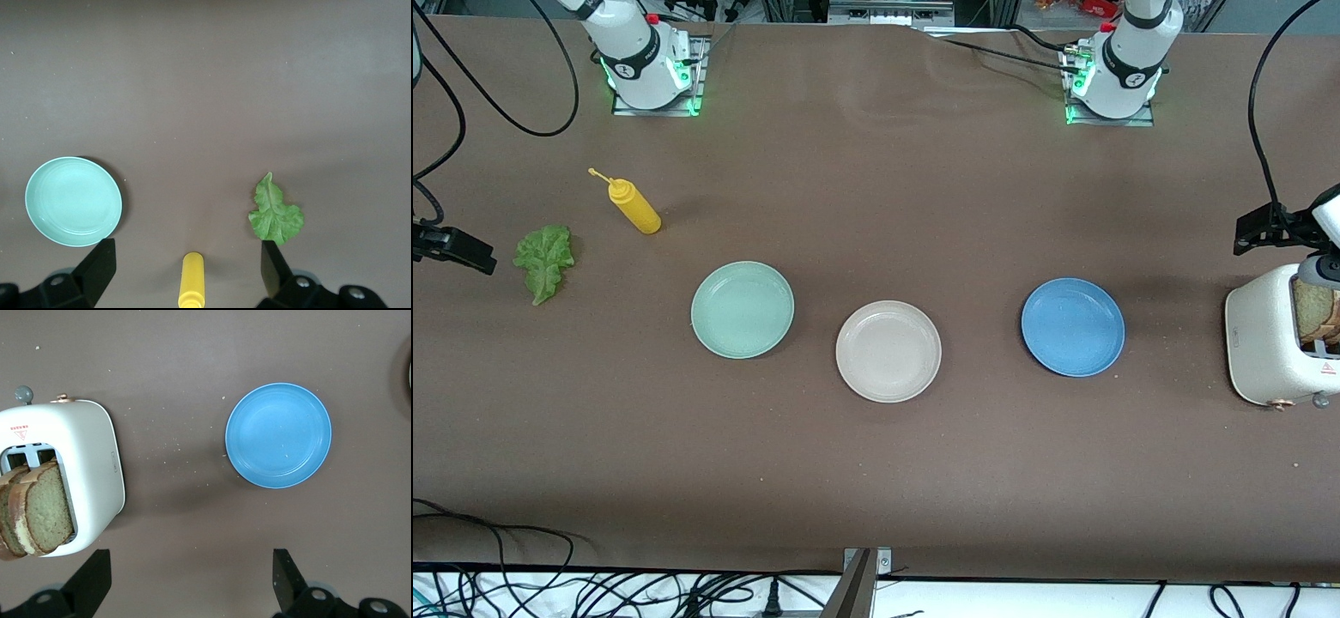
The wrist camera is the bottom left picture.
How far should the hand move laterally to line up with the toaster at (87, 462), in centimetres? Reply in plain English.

The left/right gap between the gripper fingers and the toaster at (87, 462) measures 16.7 cm to the left.

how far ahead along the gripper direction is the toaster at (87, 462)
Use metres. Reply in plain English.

The along-axis distance from the fingertips to the toaster at (87, 462) works out to 0.234 m.

